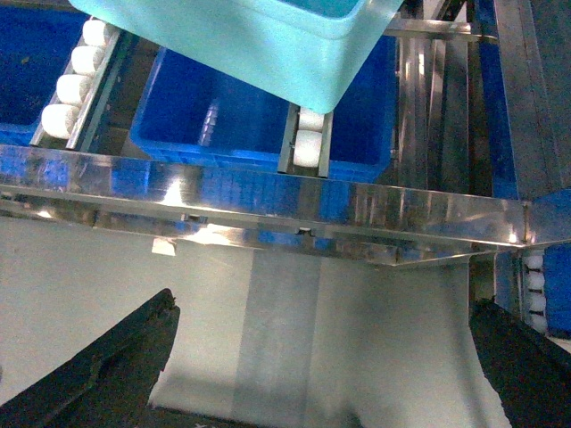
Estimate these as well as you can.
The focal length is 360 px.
Tell me which of the bin at (260, 45) and the spot at pixel (310, 132) sits nearer to the lens.
bin at (260, 45)
If I'm looking through this camera, how far away is the spot at pixel (523, 300), in inches?
25
Estimate depth: the spot at pixel (130, 344). (in inches)
3
Tell me how far into the scene the spot at pixel (288, 168) sits, measured from the camera. (in inches)
12
